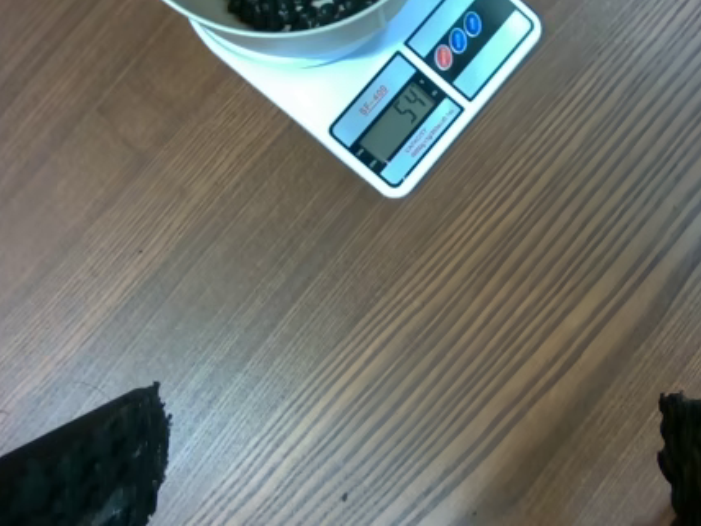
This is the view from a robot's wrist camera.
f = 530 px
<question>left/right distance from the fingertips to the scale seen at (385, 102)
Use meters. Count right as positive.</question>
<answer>-0.025</answer>
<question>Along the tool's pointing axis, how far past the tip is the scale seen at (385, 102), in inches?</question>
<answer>10.1</answer>
